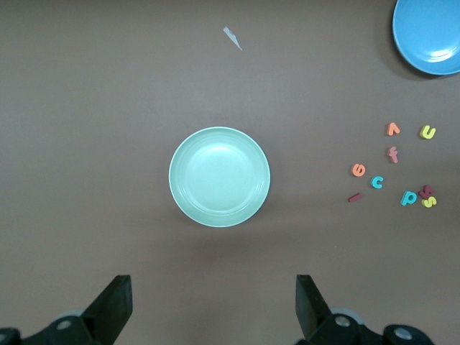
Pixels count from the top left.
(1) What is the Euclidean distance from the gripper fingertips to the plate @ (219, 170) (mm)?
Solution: 402 millimetres
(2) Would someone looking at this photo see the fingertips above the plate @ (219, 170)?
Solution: no
